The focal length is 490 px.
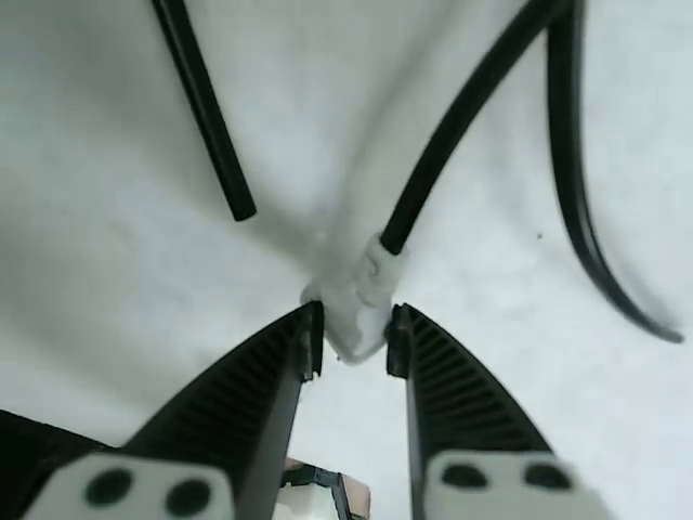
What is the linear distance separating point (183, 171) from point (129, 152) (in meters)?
0.012

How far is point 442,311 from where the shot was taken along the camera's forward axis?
136 millimetres

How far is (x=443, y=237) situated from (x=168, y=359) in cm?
11.0

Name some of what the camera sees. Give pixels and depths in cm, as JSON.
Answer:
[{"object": "small white plug", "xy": [352, 298], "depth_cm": 12.4}]

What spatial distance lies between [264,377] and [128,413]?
5.34 inches

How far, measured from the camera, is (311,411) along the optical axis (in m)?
0.186

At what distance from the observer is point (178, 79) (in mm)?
98

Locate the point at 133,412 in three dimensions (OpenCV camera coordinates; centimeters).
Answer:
(-8.7, 6.7, 20.8)

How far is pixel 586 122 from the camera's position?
0.093m

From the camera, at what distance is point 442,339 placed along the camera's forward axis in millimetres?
113

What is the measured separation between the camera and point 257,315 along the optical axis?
15.0cm

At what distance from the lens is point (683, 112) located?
3.52 inches

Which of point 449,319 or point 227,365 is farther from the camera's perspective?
point 449,319

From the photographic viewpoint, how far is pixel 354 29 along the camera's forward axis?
87 millimetres

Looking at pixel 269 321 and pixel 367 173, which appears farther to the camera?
pixel 269 321

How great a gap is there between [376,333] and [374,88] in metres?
0.060

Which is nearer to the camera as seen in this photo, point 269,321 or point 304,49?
point 304,49

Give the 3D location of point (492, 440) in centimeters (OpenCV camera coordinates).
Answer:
(2.6, 3.2, 8.3)
